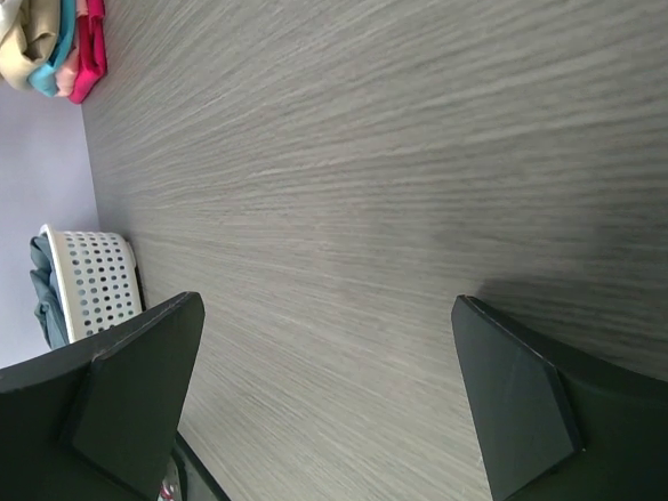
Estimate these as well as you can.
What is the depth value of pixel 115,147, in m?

Approx. 0.543 m

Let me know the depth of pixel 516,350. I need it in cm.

Approx. 9.9 cm

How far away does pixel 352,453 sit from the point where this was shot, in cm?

Approx. 22.1 cm

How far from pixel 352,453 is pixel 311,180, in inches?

Approx. 5.4 in

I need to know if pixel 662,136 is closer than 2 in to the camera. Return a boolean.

False

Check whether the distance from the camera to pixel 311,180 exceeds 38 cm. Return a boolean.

False

